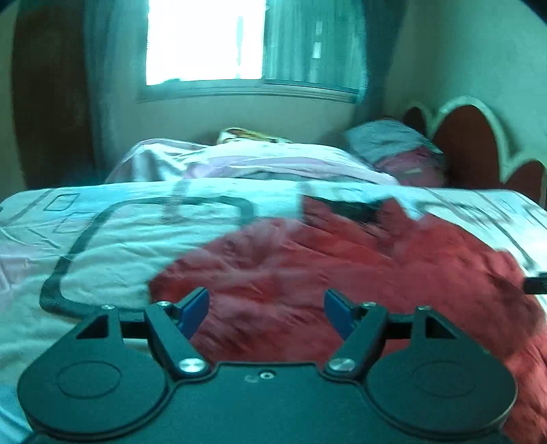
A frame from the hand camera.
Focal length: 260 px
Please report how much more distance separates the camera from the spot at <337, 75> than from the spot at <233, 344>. about 143.9 centimetres
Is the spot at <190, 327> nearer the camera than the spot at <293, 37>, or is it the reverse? the spot at <190, 327>
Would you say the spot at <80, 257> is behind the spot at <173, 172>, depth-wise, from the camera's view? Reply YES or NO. NO
